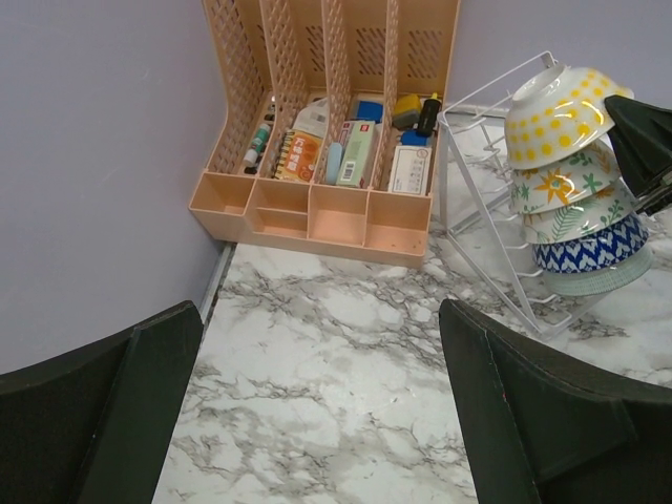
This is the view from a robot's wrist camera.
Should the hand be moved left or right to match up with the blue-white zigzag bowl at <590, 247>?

right

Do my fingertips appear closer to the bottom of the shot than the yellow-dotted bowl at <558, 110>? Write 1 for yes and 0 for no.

1

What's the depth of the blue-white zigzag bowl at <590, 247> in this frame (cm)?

41.6

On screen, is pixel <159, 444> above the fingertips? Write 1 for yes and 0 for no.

0

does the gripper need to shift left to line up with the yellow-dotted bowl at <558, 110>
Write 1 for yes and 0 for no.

0

